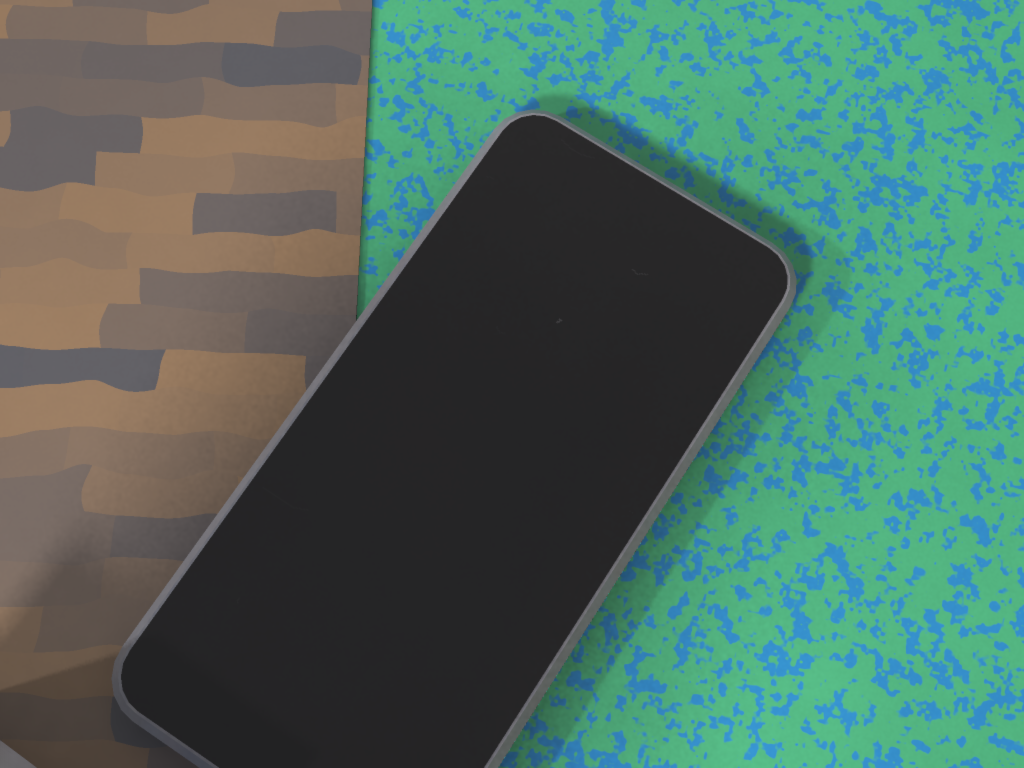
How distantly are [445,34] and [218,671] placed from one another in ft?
0.455

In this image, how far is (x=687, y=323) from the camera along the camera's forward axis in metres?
0.293

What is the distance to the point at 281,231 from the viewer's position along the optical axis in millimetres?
306

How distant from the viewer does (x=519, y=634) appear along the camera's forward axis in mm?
276

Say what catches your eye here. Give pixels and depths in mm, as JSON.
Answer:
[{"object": "phone", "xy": [462, 471], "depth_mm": 284}]

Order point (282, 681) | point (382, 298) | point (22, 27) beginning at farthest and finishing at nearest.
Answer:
point (22, 27) > point (382, 298) > point (282, 681)

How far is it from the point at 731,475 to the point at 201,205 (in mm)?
118

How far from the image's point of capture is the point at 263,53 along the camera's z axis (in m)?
0.317

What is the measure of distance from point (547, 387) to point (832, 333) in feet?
0.195

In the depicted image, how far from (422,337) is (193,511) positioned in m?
0.055

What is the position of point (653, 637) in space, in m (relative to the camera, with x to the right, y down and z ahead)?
(0.026, 0.047, 0.285)

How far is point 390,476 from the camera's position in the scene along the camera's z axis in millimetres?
283

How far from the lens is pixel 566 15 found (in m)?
0.321

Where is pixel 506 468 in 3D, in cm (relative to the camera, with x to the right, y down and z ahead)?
(-0.1, 1.6, 28.4)

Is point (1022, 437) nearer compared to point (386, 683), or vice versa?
point (386, 683)

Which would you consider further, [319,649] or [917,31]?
[917,31]

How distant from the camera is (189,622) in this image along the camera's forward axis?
27.5cm

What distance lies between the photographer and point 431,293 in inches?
11.56
